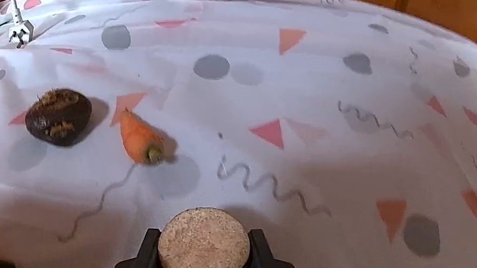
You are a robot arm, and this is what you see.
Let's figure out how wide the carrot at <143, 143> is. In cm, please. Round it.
It measures about 2 cm.
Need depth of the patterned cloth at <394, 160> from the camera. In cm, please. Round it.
Approximately 17 cm.
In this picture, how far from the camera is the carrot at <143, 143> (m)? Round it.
It's about 0.16 m away.
